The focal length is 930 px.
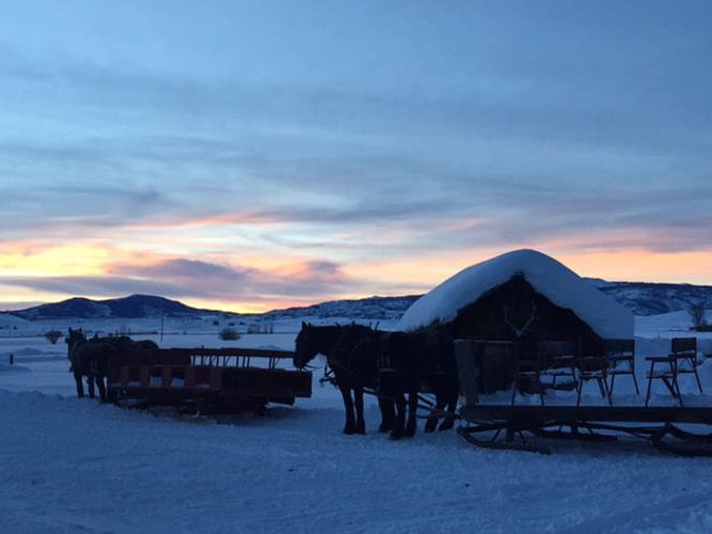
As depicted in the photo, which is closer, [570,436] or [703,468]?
[703,468]

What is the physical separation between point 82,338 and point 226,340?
48.1 meters

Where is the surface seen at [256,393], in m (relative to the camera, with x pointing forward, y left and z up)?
(17.50, 1.88, -2.39)

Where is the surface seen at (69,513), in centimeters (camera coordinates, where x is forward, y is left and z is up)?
(852, 265, -228)

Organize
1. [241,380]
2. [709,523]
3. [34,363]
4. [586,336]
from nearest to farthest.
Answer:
[709,523], [241,380], [586,336], [34,363]

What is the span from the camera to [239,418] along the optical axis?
1863 cm

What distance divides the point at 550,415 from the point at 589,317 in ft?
29.8

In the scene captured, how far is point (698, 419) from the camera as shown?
465 inches

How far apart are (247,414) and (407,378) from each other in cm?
502

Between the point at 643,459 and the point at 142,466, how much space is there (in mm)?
6222

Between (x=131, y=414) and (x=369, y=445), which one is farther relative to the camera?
(x=131, y=414)

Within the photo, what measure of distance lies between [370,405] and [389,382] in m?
6.19

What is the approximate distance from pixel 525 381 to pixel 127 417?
8695 millimetres

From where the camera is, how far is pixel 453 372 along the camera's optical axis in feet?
52.2

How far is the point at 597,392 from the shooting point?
2035 cm

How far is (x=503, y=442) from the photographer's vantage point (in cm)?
1360

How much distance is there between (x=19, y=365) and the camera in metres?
41.9

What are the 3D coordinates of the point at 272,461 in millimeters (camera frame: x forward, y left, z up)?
(11781, 1060, -2478)

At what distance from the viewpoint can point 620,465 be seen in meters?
11.1

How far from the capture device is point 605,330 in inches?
836

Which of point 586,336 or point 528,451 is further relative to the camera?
point 586,336

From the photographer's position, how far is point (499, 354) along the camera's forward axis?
51.0 feet

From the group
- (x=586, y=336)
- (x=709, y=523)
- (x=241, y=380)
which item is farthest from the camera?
(x=586, y=336)
